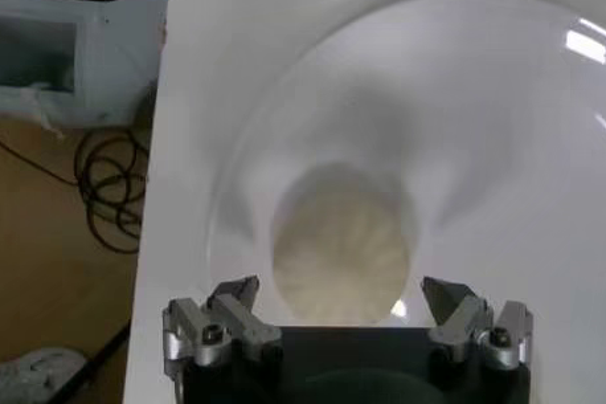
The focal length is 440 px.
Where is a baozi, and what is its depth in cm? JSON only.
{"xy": [342, 247], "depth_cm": 24.2}
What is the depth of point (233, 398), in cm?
13.2
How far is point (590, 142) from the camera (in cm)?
27.5
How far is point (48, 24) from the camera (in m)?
0.793
